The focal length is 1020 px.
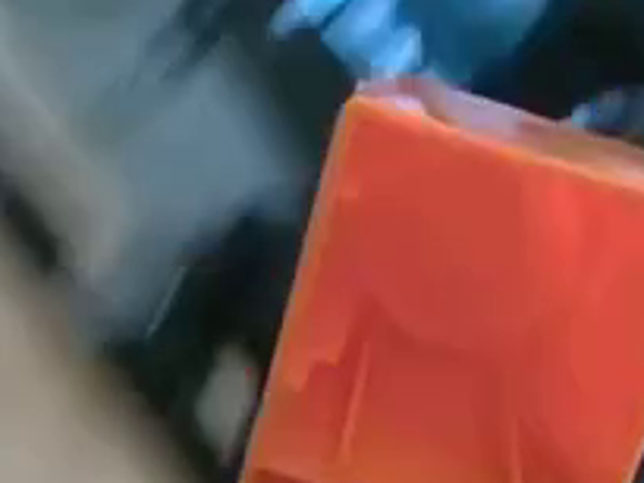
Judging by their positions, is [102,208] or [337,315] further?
[102,208]

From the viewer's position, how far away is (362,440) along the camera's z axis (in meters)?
0.086

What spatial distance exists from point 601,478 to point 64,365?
56.3cm

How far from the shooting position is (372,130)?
3.26 inches

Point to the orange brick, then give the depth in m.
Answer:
(485,393), 0.084 m

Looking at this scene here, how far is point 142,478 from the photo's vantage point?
0.609 metres

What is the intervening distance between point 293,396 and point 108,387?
0.577m

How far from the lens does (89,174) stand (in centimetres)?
79.9

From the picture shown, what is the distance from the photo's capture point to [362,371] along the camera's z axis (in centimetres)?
8.5

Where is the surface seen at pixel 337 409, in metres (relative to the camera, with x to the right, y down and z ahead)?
(0.001, 0.014, 0.086)

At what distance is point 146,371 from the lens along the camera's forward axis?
65.5cm

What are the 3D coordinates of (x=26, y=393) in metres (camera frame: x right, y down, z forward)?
(-0.159, 0.085, 0.569)

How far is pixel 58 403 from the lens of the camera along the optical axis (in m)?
0.587

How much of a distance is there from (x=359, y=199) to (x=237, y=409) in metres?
0.618

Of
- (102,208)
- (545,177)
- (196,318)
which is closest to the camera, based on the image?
(545,177)

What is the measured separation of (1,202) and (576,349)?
0.614m

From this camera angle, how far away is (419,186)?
8.3cm

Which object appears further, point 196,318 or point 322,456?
point 196,318
